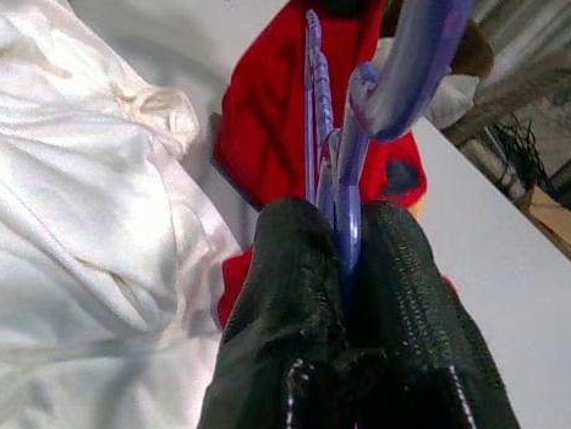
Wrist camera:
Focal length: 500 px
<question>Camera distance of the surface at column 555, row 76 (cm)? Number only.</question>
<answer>114.6</answer>
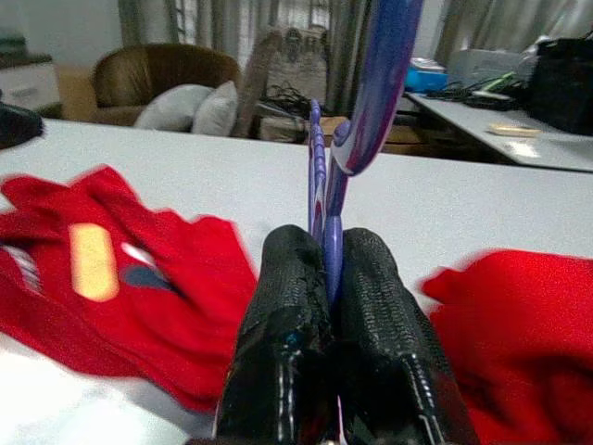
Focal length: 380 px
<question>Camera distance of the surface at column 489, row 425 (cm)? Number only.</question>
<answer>16.8</answer>
